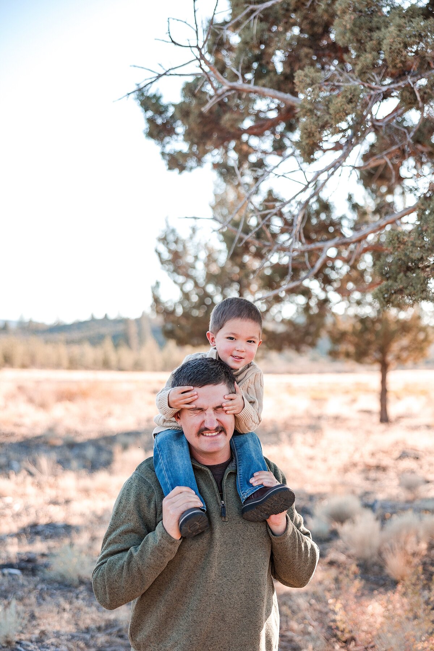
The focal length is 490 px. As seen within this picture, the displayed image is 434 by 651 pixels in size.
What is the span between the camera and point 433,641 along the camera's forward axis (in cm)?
347

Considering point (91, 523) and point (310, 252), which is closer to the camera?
point (310, 252)

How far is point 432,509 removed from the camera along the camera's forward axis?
7.89 meters

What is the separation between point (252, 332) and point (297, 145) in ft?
7.13

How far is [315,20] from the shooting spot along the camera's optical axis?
5.11 metres

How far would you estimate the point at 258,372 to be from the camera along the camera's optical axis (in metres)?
2.82

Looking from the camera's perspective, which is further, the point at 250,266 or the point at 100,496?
the point at 250,266

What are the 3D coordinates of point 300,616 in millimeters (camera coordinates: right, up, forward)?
(788, -2746, 4609)

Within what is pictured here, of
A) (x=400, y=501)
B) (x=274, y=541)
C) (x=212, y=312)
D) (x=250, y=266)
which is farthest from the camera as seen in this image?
(x=250, y=266)

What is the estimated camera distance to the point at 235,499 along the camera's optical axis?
2.04 m

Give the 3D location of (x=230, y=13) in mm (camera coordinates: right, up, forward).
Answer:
(161, 3607, 5641)

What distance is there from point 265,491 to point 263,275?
8362 mm

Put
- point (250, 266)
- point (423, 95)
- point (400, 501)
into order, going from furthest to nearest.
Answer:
point (250, 266)
point (400, 501)
point (423, 95)

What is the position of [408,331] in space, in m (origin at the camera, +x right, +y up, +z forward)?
(7.18, -0.22, 18.28)

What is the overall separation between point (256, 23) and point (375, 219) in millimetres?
3980

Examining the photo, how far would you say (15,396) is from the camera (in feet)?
63.0

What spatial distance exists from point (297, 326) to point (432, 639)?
1251 centimetres

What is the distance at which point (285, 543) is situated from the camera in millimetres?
1991

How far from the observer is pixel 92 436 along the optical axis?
1540cm

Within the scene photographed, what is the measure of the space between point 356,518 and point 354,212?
14.9 feet

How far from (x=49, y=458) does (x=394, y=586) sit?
8864 millimetres

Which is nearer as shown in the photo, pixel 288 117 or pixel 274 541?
pixel 274 541

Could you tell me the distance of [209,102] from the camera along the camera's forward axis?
4109 millimetres
